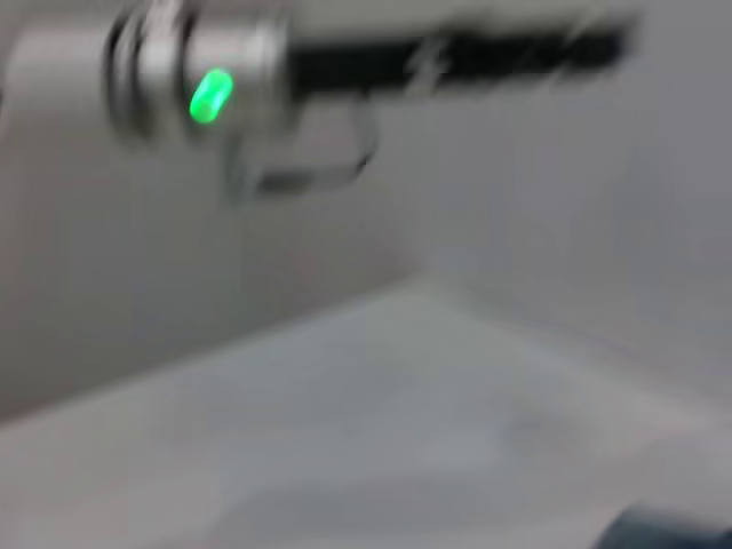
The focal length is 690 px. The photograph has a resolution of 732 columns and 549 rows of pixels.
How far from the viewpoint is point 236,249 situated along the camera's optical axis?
0.991 meters

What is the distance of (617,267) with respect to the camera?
0.563 meters

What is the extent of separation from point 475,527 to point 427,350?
0.782 ft

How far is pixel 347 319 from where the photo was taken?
29.40 inches

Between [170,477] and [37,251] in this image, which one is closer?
[170,477]

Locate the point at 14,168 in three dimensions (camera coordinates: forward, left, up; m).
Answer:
(0.824, 0.423, 0.127)

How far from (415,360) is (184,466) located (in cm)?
21.4

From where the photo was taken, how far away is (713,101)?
1.430 feet

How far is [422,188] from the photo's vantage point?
2.579ft

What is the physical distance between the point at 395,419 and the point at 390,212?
1.230 ft

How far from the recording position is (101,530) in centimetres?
49.3

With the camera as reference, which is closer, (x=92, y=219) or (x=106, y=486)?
(x=106, y=486)

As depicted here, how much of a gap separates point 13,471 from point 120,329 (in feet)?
1.149

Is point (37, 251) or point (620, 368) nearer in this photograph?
point (620, 368)

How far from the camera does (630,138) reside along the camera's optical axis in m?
0.506

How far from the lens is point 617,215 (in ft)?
1.784

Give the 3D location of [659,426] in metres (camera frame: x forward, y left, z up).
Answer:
(0.470, -0.192, -0.101)

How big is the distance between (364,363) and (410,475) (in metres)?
0.183

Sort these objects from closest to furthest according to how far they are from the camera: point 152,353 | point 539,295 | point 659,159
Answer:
point 659,159
point 539,295
point 152,353

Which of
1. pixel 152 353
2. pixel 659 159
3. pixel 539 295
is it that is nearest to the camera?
pixel 659 159

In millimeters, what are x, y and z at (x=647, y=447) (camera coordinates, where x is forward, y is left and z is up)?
(452, -177, -111)

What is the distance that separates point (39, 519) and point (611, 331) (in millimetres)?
475

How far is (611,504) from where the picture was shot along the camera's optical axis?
41.0cm
